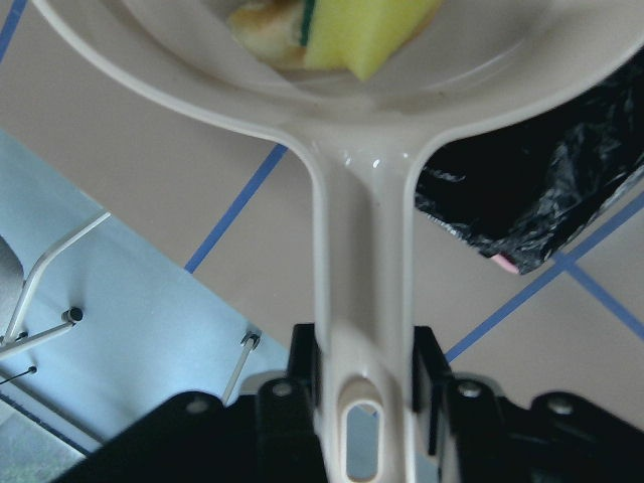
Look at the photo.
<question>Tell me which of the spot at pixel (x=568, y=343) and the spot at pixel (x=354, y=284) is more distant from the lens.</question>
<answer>the spot at pixel (x=568, y=343)</answer>
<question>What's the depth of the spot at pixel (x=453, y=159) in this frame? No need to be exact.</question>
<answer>27 centimeters</answer>
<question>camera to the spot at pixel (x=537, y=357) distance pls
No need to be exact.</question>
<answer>41 centimeters</answer>
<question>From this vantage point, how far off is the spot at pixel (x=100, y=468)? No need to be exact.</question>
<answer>8 centimeters</answer>
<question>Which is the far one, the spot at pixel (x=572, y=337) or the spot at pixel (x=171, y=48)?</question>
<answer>the spot at pixel (x=572, y=337)</answer>
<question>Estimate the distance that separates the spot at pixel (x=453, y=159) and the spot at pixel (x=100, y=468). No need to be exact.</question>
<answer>24 centimeters</answer>
